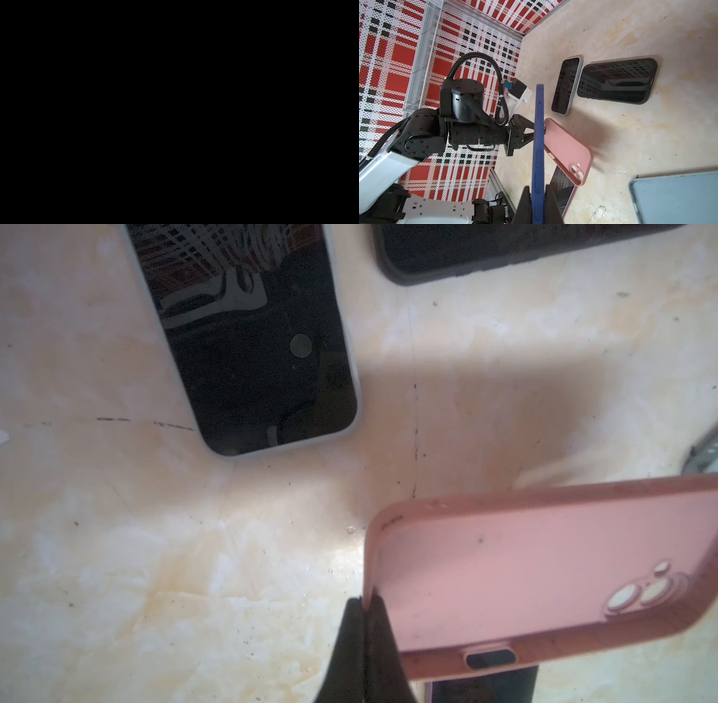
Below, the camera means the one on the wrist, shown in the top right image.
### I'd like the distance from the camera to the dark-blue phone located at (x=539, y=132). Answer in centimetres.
10.8 centimetres

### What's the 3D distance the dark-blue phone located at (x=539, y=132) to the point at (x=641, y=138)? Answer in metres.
0.211 metres

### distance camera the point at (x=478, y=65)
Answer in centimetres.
75.5 centimetres

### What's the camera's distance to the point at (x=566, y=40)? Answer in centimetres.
45.9 centimetres

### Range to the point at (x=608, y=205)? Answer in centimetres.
25.8 centimetres

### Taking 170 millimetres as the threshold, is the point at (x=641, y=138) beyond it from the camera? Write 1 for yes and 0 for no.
1

